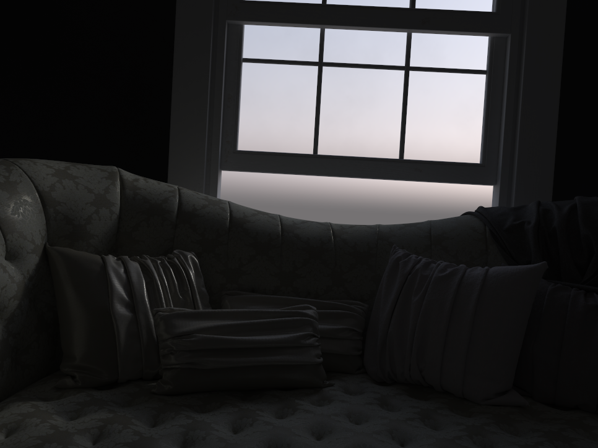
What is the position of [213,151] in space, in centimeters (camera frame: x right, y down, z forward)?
(-42, -36, 268)

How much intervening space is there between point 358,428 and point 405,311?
54 cm

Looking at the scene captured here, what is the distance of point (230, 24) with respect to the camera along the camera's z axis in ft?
8.90

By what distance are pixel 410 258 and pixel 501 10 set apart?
1.44 m

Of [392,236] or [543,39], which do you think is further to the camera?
[543,39]

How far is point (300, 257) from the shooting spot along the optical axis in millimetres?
2105

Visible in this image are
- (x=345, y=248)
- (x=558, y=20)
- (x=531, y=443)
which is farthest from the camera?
(x=558, y=20)

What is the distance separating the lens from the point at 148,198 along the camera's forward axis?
6.86 feet

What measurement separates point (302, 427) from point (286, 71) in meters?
1.86

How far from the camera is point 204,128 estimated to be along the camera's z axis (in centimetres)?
265

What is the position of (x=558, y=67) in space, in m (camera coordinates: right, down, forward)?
(1.22, -0.74, 2.60)

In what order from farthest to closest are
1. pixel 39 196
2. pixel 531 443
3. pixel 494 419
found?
pixel 39 196 → pixel 494 419 → pixel 531 443

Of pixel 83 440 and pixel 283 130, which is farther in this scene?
pixel 283 130

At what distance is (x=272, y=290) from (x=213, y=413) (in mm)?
676

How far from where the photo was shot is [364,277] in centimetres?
208

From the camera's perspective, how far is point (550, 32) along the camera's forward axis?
260cm

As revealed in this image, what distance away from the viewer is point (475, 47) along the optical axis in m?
2.72

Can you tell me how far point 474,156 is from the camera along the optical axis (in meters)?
2.73

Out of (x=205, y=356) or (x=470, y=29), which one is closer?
(x=205, y=356)

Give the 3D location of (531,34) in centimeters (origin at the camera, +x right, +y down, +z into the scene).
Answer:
(109, -89, 260)

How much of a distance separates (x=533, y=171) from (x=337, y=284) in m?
1.21

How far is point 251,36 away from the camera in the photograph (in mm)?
2740

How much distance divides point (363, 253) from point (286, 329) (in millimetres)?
547
